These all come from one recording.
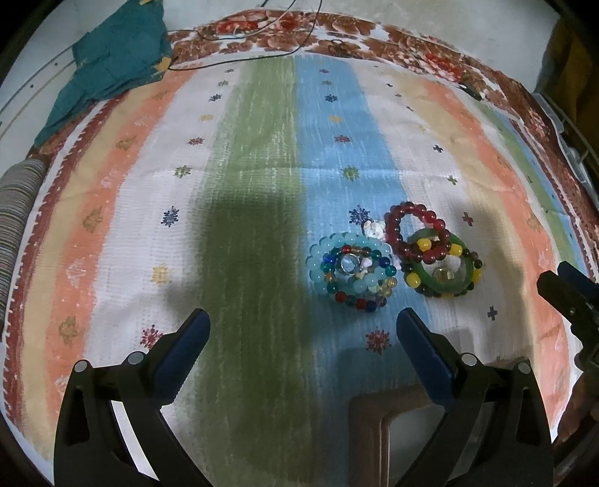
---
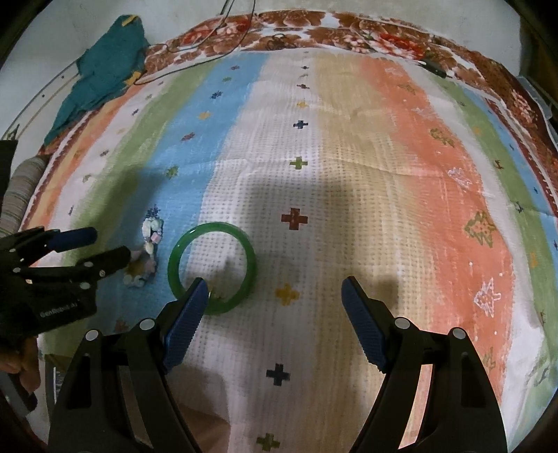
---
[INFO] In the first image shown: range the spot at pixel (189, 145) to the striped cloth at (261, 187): 12.4 centimetres
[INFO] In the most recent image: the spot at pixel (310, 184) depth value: 18.1 centimetres
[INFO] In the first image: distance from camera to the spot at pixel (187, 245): 19.0 centimetres
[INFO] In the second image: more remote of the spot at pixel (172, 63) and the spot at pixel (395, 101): The spot at pixel (172, 63)
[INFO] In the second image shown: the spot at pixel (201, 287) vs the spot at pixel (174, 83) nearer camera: The spot at pixel (201, 287)
